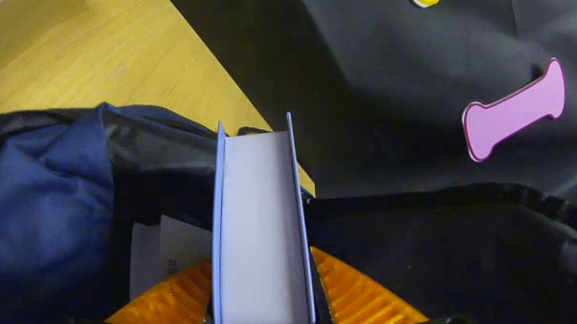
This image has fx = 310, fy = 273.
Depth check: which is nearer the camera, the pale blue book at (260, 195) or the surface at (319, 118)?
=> the pale blue book at (260, 195)
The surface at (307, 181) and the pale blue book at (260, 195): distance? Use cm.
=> 51.7 centimetres
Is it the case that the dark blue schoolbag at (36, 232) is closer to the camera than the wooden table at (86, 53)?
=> yes
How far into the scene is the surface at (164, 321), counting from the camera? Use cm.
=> 8.5 centimetres
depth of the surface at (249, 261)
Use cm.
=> 12.0 centimetres
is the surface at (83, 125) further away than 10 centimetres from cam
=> yes
